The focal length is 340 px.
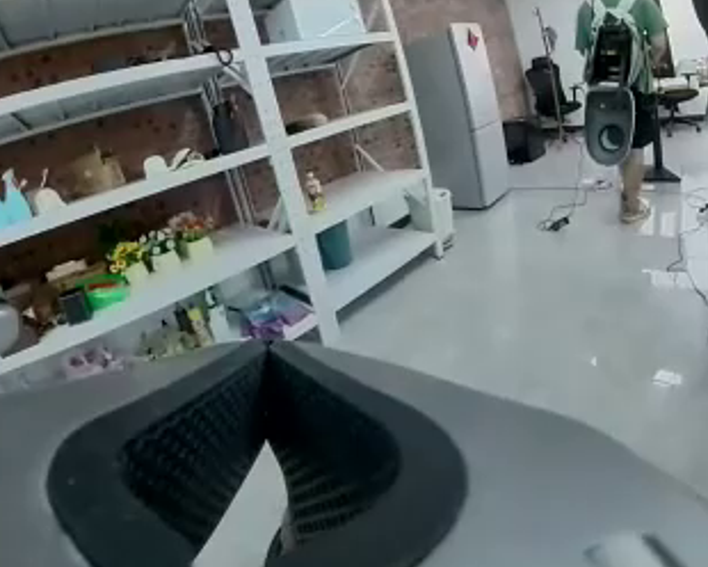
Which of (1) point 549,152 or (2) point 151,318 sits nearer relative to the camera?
(2) point 151,318

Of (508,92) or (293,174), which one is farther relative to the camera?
(508,92)

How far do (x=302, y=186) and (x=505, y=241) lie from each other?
132.1cm

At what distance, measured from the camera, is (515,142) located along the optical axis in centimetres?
352.4

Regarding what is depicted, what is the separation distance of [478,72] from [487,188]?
2.933 ft

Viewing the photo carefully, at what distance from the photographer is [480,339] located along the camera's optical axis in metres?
1.486

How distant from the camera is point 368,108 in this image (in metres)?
2.357

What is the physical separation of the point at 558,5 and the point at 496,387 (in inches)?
194.31

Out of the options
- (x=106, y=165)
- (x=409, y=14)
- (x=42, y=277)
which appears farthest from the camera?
(x=409, y=14)

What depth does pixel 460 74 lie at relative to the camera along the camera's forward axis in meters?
2.180

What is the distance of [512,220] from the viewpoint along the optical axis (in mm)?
2397

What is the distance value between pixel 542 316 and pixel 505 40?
164.15 inches

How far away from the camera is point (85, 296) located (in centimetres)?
98.7

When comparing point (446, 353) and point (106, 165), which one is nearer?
point (106, 165)

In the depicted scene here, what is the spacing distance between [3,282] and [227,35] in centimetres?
175.4

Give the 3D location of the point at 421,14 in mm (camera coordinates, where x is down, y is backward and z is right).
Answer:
(-2407, -2627, 750)

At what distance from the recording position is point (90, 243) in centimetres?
135.2

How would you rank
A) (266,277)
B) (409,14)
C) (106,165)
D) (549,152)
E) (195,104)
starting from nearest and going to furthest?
(106,165) → (195,104) → (266,277) → (409,14) → (549,152)

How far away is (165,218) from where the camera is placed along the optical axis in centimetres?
156.8

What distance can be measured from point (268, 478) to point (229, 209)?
132.6 cm

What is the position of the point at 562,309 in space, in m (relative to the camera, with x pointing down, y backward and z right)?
(0.144, -1.493, 0.904)

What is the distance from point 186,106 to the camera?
1.486 m

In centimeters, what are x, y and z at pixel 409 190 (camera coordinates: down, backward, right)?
(-55.8, -212.2, 35.9)
